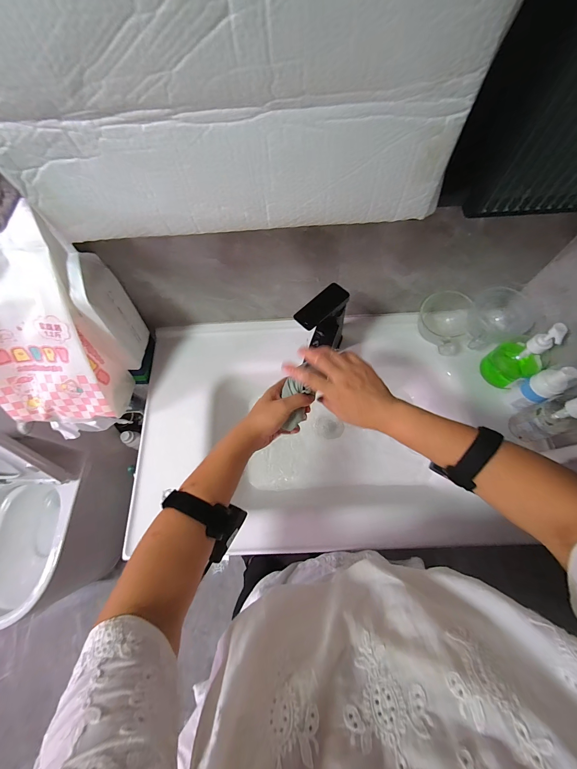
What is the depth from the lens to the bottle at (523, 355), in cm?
55.0
